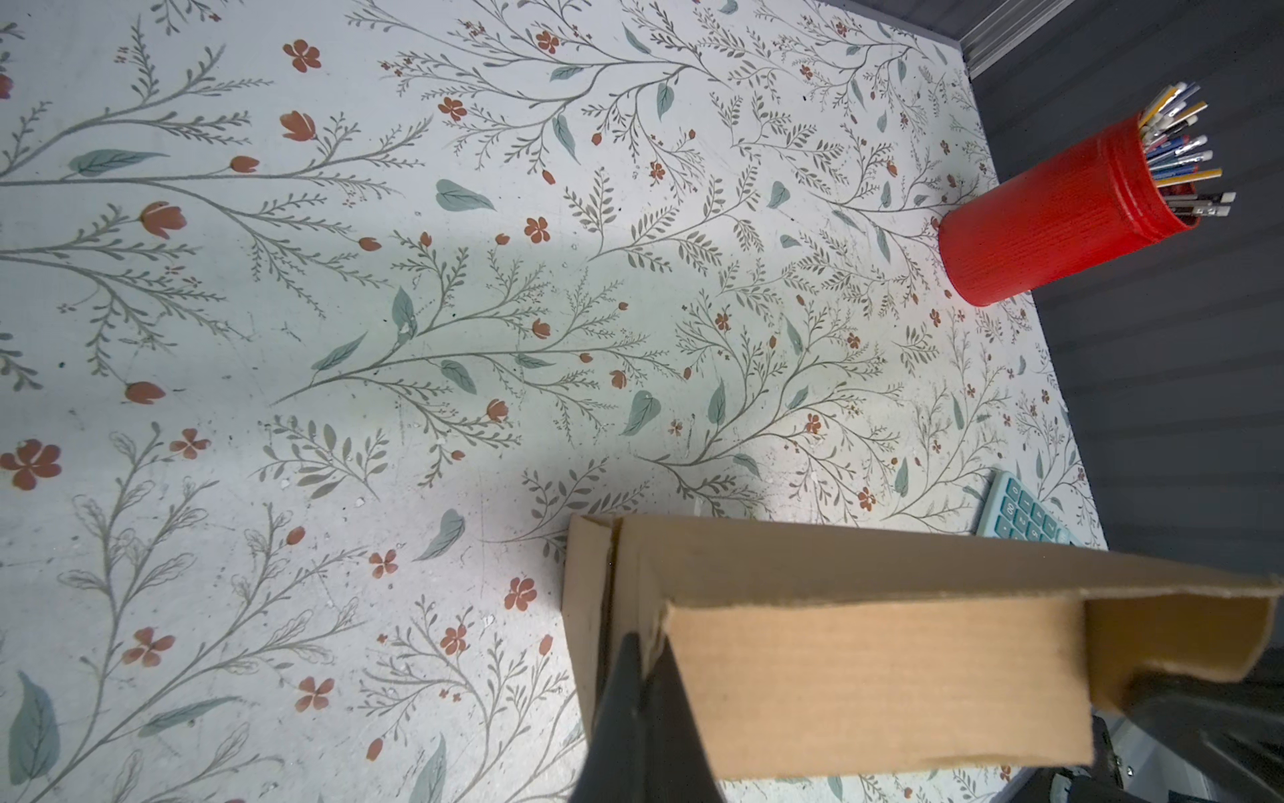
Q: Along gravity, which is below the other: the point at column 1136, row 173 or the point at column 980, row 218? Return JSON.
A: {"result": "point at column 980, row 218"}
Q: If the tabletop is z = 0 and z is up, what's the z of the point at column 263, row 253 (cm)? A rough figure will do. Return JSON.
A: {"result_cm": 0}
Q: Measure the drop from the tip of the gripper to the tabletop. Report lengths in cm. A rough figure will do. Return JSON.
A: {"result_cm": 17}
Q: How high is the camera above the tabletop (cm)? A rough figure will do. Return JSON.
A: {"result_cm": 26}
